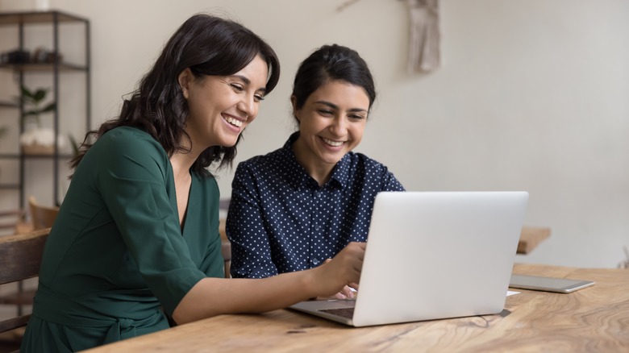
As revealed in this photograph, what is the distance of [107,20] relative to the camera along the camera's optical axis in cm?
467

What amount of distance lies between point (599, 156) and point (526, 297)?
2.55 metres

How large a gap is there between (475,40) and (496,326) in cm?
297

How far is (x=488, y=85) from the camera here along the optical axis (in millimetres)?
3789

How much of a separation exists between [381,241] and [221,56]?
24.4 inches

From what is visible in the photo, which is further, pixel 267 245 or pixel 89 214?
pixel 267 245

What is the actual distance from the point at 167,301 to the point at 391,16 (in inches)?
125

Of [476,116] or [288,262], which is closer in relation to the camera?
[288,262]

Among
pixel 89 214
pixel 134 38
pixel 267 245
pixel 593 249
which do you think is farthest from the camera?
pixel 134 38

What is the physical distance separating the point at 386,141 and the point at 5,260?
304 cm

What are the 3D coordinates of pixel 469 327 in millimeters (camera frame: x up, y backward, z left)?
(-226, -1044, -232)

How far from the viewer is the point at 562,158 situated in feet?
12.1

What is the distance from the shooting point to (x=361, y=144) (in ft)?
13.5

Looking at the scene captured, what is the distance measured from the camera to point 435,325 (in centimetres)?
105

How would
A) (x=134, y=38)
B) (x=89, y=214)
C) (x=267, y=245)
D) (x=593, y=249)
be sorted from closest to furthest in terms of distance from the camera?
(x=89, y=214), (x=267, y=245), (x=593, y=249), (x=134, y=38)

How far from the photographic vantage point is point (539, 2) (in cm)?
370

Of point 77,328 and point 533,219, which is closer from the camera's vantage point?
point 77,328

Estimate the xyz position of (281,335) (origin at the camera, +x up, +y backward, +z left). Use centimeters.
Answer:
(-22, -95, 5)

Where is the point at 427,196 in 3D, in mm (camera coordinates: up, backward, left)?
(-28, -991, -161)

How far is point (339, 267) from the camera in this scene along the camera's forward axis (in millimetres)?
1029

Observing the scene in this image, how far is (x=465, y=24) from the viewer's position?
382 cm

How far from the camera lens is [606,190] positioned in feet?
11.8

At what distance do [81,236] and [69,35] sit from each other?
386cm
